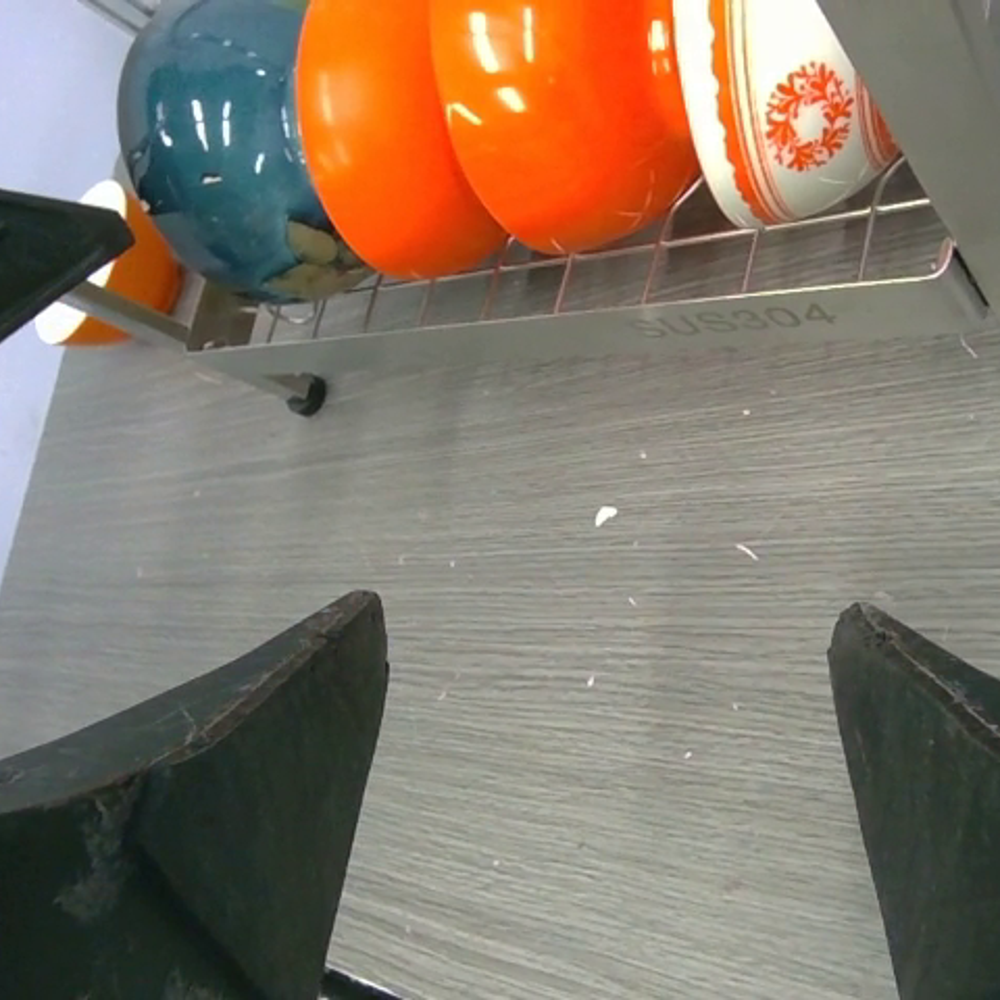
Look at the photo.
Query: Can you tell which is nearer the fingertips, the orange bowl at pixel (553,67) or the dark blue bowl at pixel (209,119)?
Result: The orange bowl
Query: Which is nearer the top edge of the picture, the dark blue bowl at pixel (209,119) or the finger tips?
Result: The dark blue bowl at pixel (209,119)
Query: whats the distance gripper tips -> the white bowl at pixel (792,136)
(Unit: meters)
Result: 0.127 m
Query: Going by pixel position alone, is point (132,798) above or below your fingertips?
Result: Below
